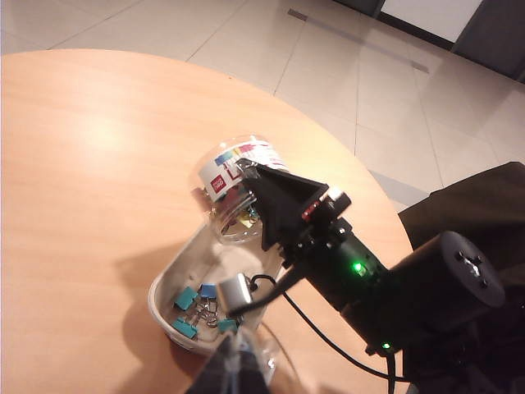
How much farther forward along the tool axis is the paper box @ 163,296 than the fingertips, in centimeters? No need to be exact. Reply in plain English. Around 23 cm forward.
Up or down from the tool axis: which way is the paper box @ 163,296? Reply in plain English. It's down.
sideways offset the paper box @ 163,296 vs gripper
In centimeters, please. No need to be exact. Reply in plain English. Just about 10 cm left.
